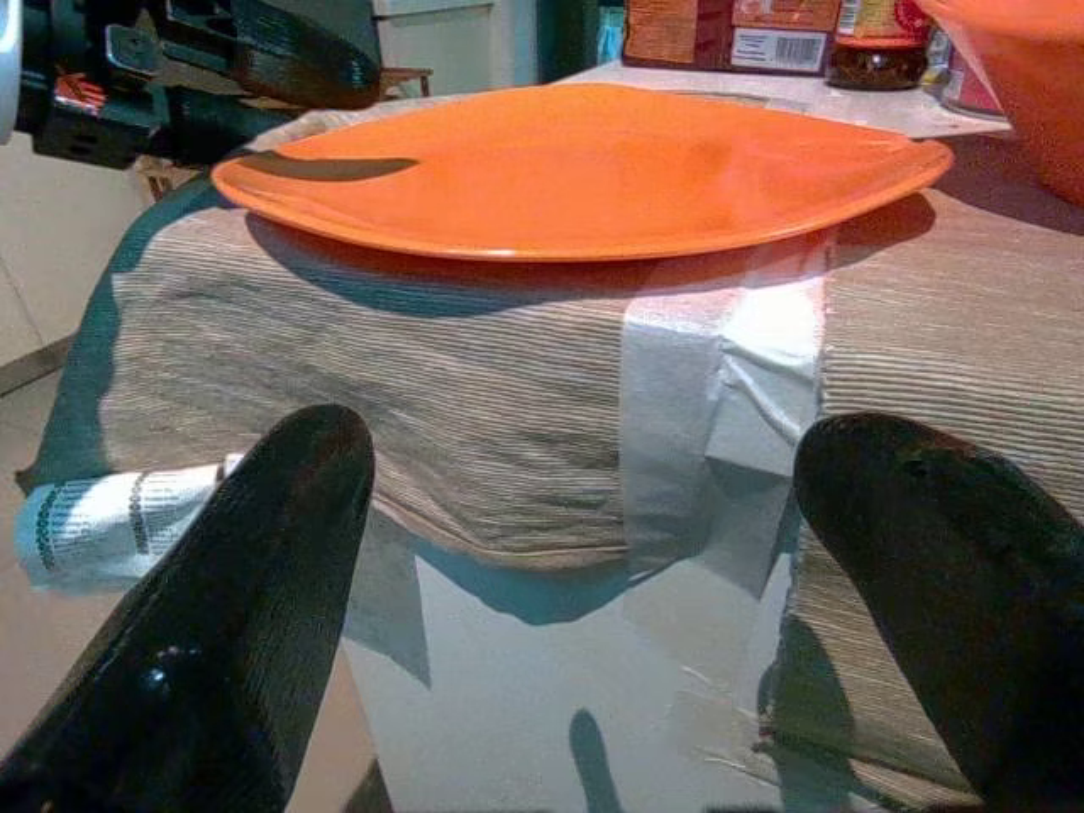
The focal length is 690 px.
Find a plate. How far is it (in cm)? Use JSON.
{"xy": [578, 163], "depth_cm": 27.6}
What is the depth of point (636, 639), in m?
0.256
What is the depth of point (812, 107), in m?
0.404
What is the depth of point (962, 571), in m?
0.069
